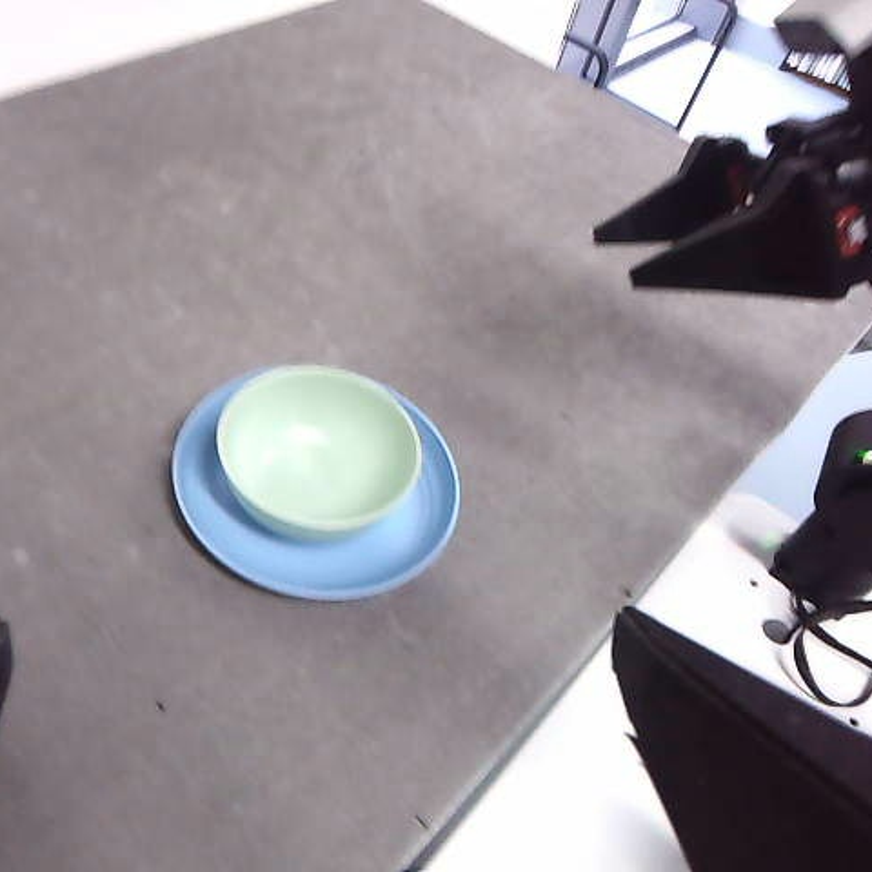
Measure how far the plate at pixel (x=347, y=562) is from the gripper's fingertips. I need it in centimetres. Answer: 42 centimetres
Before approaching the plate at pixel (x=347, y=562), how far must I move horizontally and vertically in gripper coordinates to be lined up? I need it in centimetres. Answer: 2 centimetres right and 19 centimetres down
